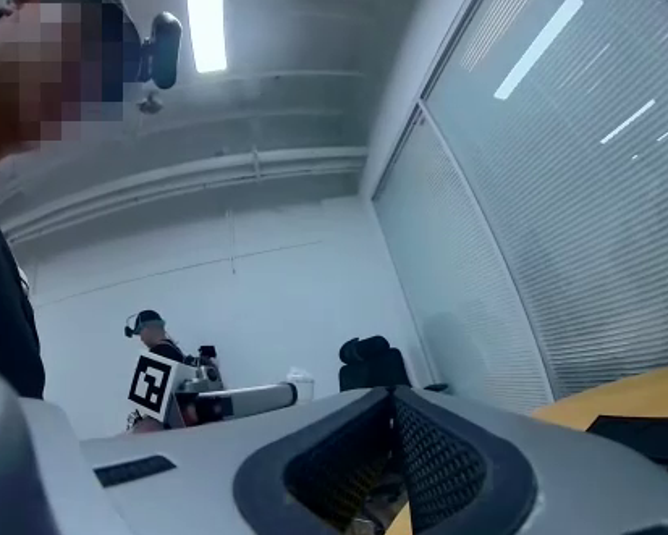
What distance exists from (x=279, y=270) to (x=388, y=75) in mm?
1845

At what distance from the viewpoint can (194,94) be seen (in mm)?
2013

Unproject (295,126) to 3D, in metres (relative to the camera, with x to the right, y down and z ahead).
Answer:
(-0.471, -1.523, 2.512)

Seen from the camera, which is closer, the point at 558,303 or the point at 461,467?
the point at 461,467

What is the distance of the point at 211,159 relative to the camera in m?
1.934

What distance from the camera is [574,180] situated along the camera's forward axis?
0.550m

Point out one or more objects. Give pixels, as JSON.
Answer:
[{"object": "black lid", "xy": [639, 437]}]

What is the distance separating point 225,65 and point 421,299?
2096mm

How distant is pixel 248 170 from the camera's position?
207.4 cm

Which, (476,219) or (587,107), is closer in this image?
(587,107)

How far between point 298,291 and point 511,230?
1.741m

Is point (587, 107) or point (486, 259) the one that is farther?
point (486, 259)

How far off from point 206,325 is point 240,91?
218.1 centimetres

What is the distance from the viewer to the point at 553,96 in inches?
20.96

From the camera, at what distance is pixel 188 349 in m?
1.974

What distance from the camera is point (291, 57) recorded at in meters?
1.904

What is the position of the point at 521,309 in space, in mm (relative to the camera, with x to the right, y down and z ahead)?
(806, 189, 856)

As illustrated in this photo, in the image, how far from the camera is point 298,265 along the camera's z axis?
2.274 m
